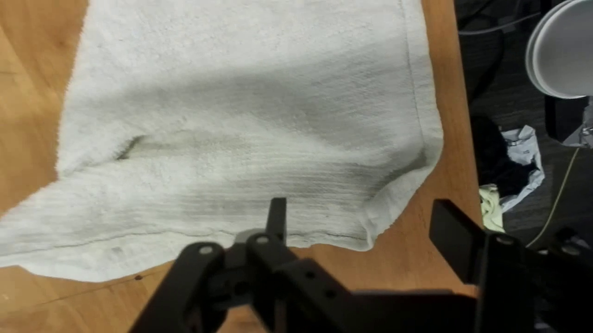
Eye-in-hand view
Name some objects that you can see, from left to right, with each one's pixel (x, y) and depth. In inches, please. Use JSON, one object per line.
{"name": "white towel", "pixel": [181, 122], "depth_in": 9.7}
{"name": "pale yellow cloth", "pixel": [491, 211], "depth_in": 44.4}
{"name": "black cloth", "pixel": [494, 165], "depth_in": 44.1}

